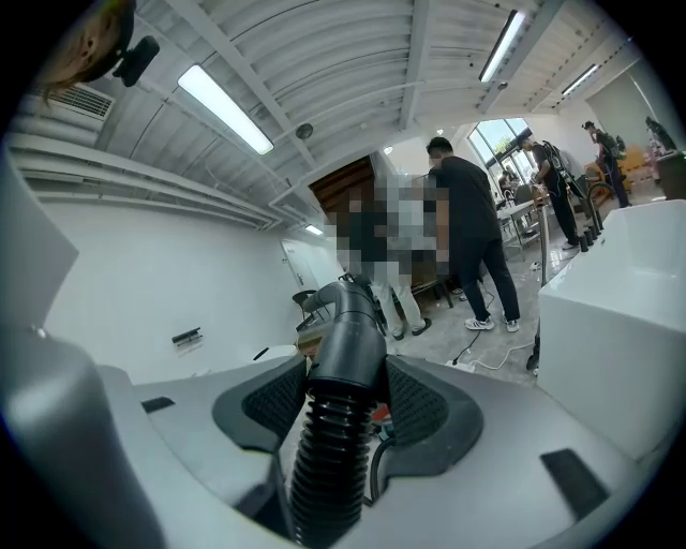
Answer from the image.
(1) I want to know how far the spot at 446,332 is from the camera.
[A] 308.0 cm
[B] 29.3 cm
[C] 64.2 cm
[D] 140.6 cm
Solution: D
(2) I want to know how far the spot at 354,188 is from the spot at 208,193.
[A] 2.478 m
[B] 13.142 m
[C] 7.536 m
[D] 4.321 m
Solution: A
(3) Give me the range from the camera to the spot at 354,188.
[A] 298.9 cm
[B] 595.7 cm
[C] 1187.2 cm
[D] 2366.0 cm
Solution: A
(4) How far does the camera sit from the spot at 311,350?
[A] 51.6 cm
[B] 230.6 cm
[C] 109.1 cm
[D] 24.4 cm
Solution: B
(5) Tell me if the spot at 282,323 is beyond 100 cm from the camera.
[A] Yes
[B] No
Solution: A
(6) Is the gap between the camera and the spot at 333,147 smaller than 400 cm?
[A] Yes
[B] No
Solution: A
